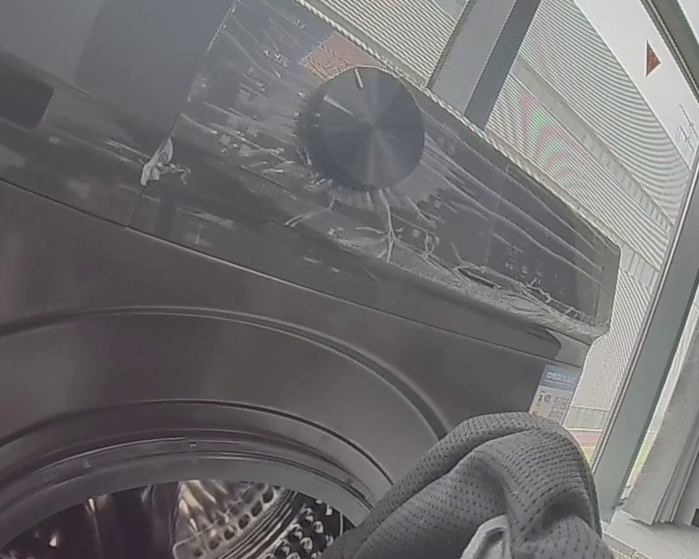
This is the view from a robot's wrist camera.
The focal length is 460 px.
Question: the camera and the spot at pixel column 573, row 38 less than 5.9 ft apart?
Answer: yes

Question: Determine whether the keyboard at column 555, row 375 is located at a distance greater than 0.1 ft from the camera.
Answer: keyboard not found

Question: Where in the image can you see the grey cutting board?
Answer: not in view

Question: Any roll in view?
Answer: no

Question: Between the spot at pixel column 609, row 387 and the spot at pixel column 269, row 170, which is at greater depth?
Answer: the spot at pixel column 609, row 387

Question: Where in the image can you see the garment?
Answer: column 502, row 483

